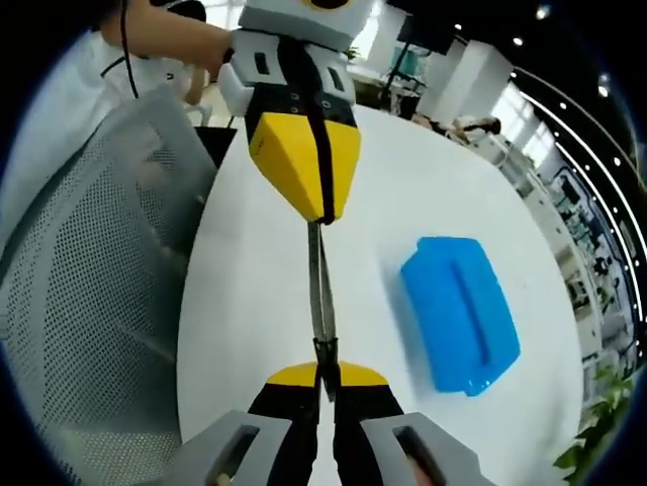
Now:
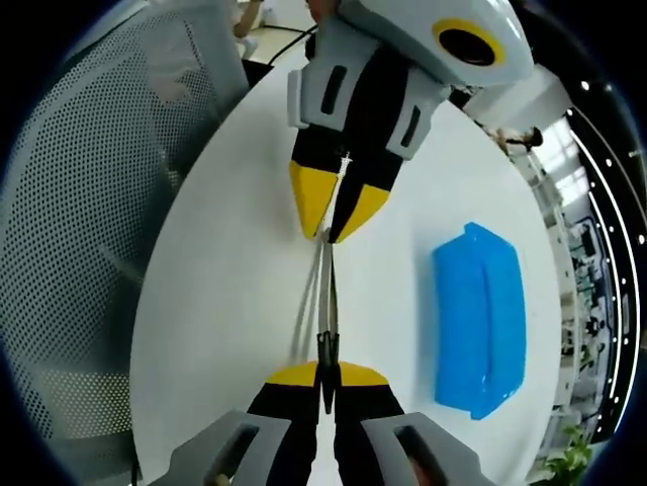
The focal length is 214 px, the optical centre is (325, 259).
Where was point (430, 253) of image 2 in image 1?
[397, 273]
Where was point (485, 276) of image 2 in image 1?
[458, 273]
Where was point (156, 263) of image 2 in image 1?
[183, 335]
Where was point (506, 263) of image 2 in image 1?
[473, 256]
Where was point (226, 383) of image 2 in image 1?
hidden
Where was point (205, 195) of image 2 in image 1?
[207, 275]
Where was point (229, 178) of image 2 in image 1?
[222, 257]
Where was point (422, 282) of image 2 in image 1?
[395, 299]
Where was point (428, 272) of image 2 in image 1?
[399, 289]
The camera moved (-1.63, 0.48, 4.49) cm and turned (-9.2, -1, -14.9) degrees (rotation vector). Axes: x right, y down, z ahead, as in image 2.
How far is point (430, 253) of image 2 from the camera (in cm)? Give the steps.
Same point in image 1: (397, 273)
Lens distortion: too large to triangulate
Depth ≈ 19.4 cm
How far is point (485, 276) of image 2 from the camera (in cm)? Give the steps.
Same point in image 1: (458, 273)
Lens distortion: too large to triangulate
Depth ≈ 21.5 cm
